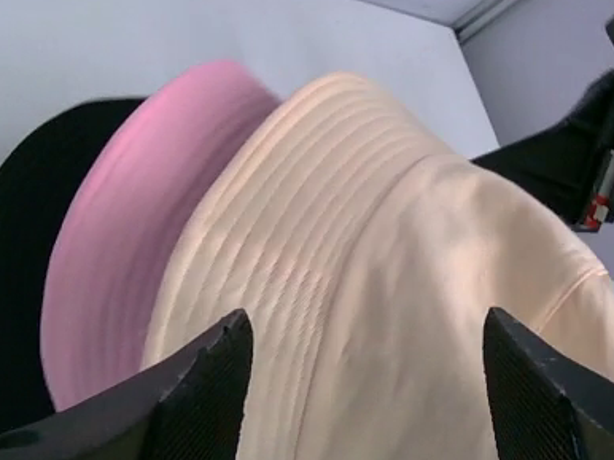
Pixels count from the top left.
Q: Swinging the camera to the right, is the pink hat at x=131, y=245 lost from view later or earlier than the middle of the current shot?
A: Earlier.
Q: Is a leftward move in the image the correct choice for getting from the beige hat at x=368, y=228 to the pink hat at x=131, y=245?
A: Yes.
